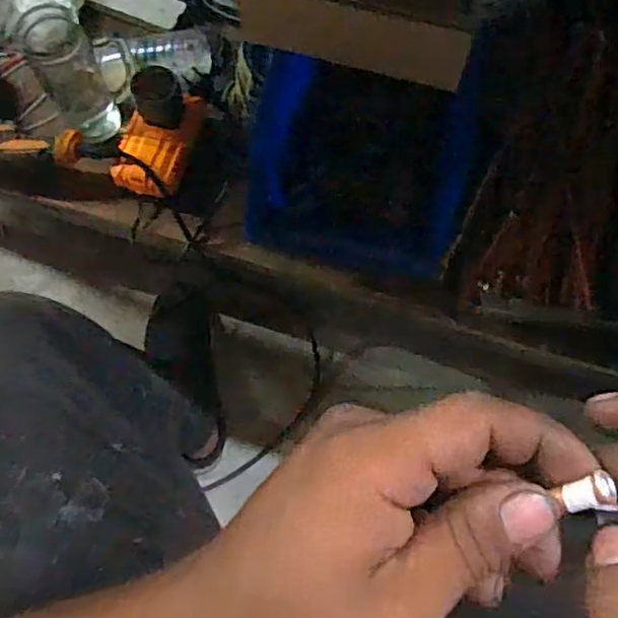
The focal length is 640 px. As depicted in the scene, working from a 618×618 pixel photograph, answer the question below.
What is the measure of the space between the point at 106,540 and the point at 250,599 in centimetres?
25.2

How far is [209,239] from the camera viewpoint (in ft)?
2.42

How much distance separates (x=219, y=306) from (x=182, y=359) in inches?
3.76

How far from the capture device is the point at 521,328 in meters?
0.70

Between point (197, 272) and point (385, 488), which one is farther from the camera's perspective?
point (197, 272)

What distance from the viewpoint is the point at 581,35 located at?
0.64 metres

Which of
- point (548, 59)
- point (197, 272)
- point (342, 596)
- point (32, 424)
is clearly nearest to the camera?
point (342, 596)

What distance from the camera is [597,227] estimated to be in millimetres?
671

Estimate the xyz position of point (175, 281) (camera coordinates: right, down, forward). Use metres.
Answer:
(-0.190, -0.040, 0.899)

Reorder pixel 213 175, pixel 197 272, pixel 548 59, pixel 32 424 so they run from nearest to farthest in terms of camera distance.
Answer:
pixel 32 424 < pixel 548 59 < pixel 213 175 < pixel 197 272

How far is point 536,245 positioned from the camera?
66.9 cm

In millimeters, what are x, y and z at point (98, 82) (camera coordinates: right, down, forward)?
(-248, -268, 731)

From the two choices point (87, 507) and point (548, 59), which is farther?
point (548, 59)

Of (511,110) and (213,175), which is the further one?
(213,175)

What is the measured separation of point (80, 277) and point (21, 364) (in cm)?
54.8

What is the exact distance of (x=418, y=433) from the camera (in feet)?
0.61

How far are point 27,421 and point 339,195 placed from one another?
0.42 m

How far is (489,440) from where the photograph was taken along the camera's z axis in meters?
0.19

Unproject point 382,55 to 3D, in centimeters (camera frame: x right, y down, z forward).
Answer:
(8.6, -29.7, 72.5)

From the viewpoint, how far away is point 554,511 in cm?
19.4

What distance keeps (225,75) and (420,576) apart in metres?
0.69

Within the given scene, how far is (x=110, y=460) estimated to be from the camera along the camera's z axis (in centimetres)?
42.5

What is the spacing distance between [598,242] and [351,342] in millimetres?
362
